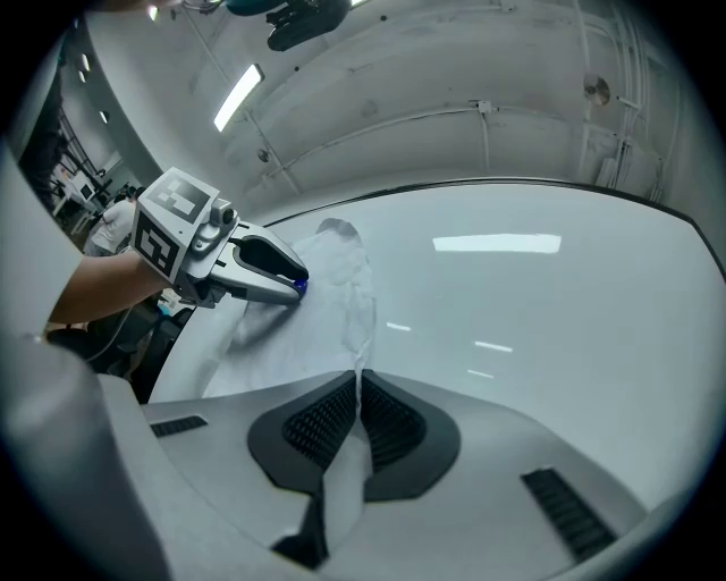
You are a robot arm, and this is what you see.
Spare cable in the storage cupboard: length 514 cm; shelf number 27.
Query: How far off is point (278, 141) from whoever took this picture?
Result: ~155.7 cm
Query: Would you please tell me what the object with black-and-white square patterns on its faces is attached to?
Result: It is a marker block attached to a gripper device by the person's wrist.
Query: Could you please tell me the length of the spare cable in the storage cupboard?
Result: The spare cable is 514 cm long.
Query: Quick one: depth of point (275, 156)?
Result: ~173.9 cm
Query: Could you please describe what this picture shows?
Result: A fisheye view from a gripper shows a glossy white table with a crumpled white sheet of material on it, while another gripper with patterned markers, at the end of a person's arm, reaches in from the left.
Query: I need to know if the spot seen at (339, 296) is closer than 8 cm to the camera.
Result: No
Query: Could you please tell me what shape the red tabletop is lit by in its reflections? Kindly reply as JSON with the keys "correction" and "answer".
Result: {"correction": "The tabletop is white, not red.", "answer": "The large reflection on it is a bright, roughly rectangular strip."}
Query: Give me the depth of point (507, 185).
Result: ~18.1 cm
